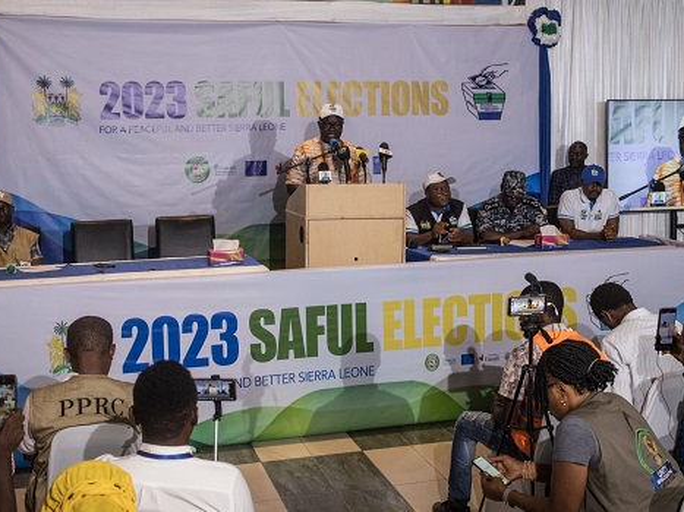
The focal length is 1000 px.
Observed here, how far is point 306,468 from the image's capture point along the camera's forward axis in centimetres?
554

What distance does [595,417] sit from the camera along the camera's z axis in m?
3.11

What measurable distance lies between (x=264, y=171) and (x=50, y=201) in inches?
71.5

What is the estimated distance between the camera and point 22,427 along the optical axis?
11.3 feet

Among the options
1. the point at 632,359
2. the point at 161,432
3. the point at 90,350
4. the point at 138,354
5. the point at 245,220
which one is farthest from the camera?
the point at 245,220

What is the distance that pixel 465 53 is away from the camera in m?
9.26

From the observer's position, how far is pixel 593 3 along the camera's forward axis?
9.70m

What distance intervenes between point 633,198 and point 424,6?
2785mm

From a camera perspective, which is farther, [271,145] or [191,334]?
[271,145]

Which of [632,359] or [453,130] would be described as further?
[453,130]

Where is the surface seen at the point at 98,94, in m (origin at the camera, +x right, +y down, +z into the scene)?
(-2.00, -1.33, 8.27)

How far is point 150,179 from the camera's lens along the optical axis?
848cm

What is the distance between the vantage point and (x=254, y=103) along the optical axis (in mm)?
8671

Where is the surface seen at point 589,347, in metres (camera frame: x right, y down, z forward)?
(0.84, 0.31, 3.40)

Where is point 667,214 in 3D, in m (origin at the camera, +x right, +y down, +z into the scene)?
(3.30, -0.42, 10.21)

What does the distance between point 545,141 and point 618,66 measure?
119cm

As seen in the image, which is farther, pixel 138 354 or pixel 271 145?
pixel 271 145

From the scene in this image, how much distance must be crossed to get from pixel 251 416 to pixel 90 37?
3.86 m

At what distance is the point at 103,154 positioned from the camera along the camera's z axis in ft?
27.4

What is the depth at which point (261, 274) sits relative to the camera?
5.89 m

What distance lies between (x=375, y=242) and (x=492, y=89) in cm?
345

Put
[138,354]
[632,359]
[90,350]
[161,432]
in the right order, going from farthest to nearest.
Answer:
[138,354] > [632,359] > [90,350] > [161,432]

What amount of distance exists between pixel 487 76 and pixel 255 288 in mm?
4339
